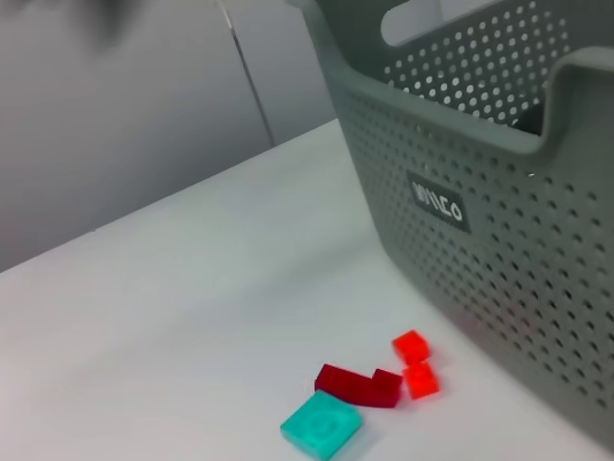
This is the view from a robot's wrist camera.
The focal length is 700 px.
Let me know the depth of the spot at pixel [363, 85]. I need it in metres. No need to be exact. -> 0.35 metres
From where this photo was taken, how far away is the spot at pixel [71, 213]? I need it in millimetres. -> 829 millimetres
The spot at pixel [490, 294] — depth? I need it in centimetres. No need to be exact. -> 33 centimetres
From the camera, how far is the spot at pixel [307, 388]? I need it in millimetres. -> 415 millimetres
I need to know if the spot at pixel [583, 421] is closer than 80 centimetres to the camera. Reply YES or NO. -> YES
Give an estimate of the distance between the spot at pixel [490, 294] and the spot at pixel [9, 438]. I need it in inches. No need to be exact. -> 13 inches
